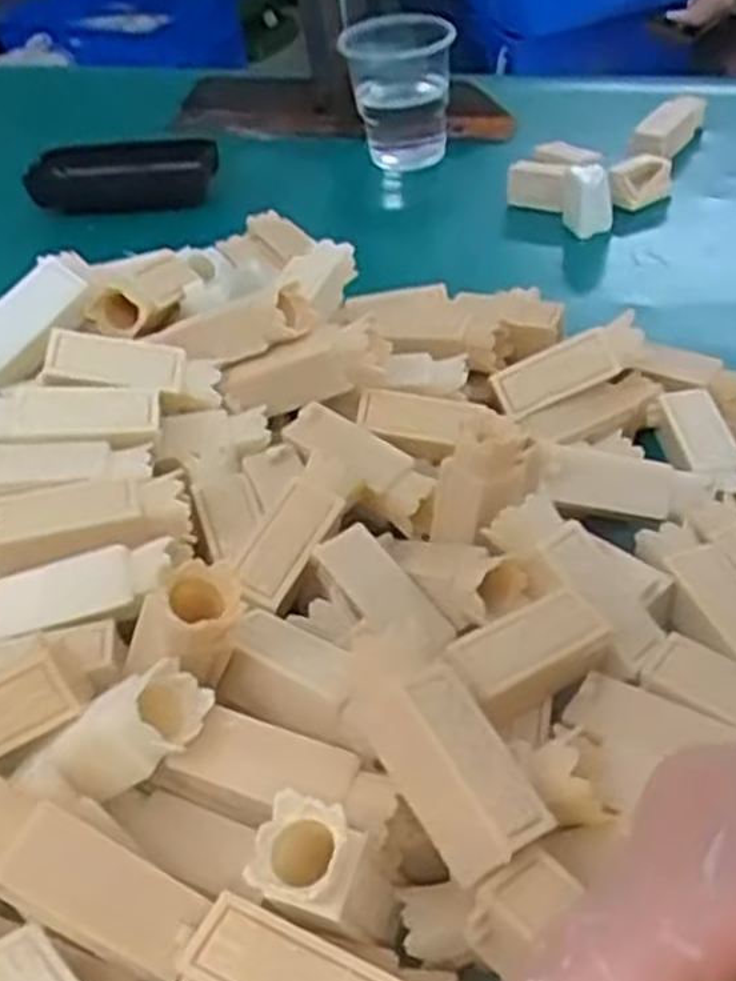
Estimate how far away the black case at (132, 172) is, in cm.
61.7
